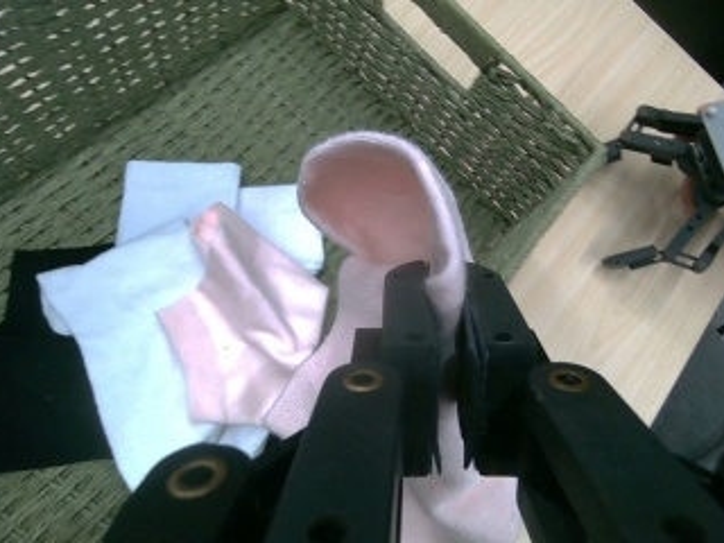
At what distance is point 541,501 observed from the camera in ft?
0.226

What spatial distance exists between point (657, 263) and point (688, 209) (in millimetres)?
50

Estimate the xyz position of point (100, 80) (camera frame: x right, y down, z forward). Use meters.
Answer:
(-0.156, -0.115, 0.302)

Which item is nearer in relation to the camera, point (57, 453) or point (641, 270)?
point (57, 453)

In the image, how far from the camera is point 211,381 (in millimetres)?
270

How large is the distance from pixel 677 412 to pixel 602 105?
29.4 centimetres

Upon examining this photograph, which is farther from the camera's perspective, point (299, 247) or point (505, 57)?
point (299, 247)

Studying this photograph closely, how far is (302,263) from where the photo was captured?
315 mm

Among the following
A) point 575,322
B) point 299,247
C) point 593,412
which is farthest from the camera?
point 575,322

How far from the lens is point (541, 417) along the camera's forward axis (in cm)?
6.5

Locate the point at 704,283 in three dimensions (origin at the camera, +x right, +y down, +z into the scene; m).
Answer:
(0.295, 0.011, 0.402)

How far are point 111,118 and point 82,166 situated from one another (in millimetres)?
38

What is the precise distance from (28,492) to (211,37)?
0.300 metres

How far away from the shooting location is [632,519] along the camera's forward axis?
0.046m

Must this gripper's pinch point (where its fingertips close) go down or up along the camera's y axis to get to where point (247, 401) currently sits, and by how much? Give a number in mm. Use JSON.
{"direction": "down", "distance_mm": 63}

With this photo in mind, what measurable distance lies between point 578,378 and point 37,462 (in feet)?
0.950

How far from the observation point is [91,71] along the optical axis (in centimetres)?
29.3

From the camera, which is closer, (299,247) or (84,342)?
(84,342)

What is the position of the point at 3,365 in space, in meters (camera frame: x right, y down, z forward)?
(-0.183, 0.048, 0.262)

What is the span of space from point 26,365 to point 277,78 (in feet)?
0.799

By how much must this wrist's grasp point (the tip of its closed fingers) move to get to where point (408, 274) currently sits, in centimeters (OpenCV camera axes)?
(-0.6, -0.7, 0.1)

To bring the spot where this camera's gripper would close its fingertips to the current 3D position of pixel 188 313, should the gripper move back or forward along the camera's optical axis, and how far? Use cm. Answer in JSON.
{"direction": "forward", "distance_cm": 16.7}

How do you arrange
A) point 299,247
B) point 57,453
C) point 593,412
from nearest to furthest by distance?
point 593,412, point 57,453, point 299,247

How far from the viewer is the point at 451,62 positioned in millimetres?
408

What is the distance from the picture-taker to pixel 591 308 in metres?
0.373

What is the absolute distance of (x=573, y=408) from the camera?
63 mm

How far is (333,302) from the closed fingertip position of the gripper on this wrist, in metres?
0.220
